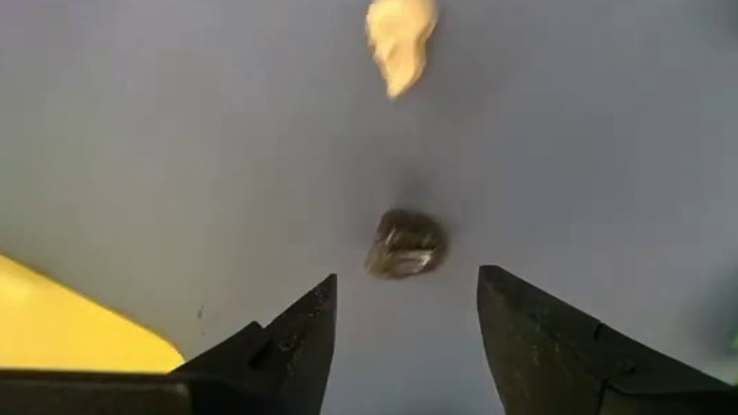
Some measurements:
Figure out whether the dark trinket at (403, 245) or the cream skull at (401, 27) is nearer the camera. the cream skull
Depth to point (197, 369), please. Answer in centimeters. Roughly 5.7 cm.
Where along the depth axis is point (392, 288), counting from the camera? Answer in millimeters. It's 139 mm away.
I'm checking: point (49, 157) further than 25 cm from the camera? Nope.
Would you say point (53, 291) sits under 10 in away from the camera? Yep.
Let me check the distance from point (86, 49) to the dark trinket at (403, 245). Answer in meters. 0.108 m or so.
